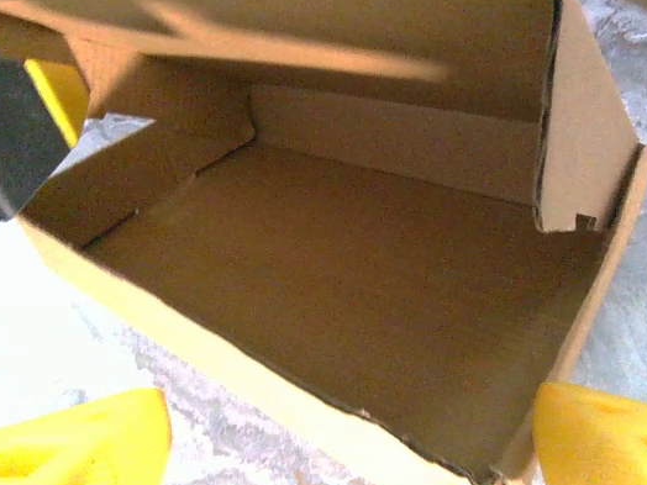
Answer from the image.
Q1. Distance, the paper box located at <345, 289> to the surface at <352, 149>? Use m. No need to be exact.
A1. 0.09 m

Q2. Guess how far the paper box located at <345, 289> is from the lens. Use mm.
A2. 206 mm

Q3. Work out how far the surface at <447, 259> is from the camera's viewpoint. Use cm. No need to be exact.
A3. 21 cm

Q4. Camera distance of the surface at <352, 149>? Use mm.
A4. 261 mm

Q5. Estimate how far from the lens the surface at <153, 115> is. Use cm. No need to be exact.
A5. 24 cm

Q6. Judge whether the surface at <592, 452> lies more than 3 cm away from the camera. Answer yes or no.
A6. yes

